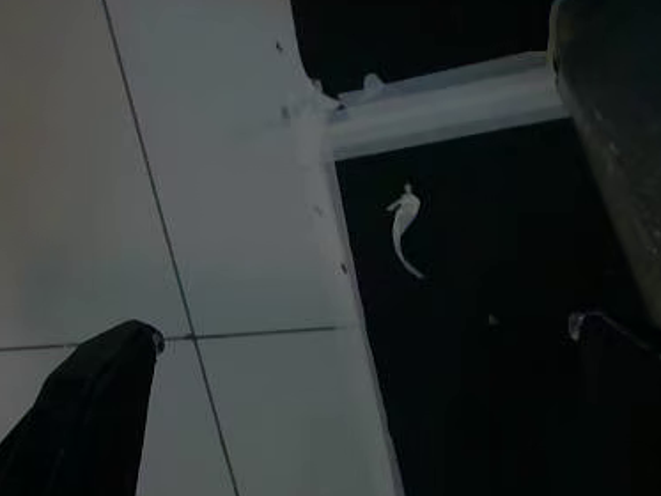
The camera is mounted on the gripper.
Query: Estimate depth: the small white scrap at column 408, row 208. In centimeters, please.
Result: 66.8 centimeters or so.
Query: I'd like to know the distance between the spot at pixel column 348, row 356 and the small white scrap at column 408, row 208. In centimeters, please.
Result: Around 17.6 centimeters, point to point.
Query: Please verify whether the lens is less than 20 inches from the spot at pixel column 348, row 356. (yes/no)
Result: no
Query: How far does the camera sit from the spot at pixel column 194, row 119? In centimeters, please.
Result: 69.7 centimeters.
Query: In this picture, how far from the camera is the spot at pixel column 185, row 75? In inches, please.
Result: Depth: 26.9 inches.
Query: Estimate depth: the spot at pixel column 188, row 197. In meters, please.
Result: It's roughly 0.727 meters from the lens.
